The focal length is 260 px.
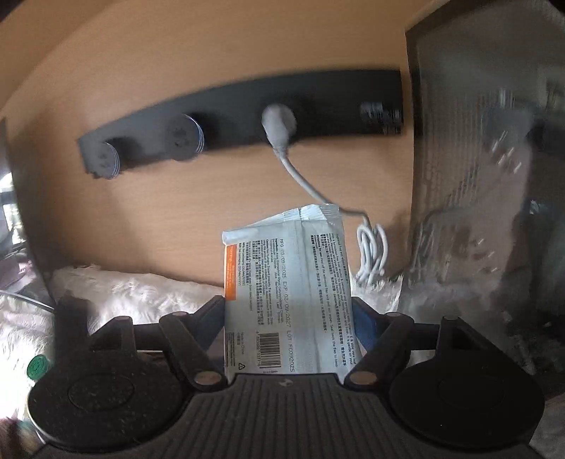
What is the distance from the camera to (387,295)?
1.121ft

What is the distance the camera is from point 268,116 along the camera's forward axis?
243 mm

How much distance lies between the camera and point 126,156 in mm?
326

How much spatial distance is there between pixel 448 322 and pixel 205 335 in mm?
94

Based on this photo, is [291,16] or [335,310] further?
[291,16]

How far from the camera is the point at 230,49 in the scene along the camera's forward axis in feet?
0.83

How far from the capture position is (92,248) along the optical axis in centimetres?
44.4

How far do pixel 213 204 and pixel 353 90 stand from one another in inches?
9.54

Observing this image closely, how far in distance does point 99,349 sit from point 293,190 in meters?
0.30

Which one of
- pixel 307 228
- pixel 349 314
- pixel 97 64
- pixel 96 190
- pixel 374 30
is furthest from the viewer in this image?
pixel 96 190

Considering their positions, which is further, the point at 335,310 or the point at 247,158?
the point at 247,158

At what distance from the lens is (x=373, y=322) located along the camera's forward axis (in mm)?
95

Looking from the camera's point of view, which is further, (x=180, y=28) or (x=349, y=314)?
(x=180, y=28)

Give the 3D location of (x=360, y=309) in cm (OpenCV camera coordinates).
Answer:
(3.2, 3.1, 11.0)

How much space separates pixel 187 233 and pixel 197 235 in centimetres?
1.8

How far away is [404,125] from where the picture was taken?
270 mm

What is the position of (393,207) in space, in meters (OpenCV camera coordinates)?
(0.142, -0.041, 0.328)

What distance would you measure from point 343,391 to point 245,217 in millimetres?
330

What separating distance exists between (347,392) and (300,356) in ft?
0.19

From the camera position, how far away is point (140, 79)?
27.9 cm

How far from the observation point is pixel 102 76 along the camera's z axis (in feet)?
0.91

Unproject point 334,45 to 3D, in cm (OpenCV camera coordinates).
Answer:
(5.4, -21.8, 23.5)

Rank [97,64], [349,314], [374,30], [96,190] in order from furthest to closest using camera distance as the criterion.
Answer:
[96,190] → [97,64] → [374,30] → [349,314]
